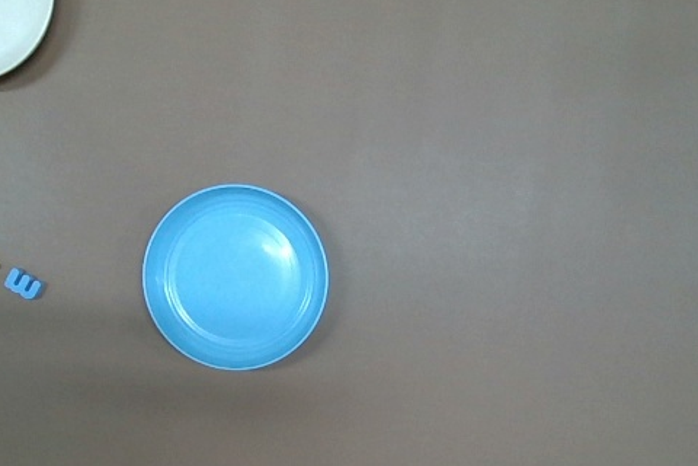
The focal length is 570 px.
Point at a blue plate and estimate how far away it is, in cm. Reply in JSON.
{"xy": [236, 277], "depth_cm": 61.8}
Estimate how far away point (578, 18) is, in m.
0.60
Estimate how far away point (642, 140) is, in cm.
60.5
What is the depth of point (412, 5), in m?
0.60
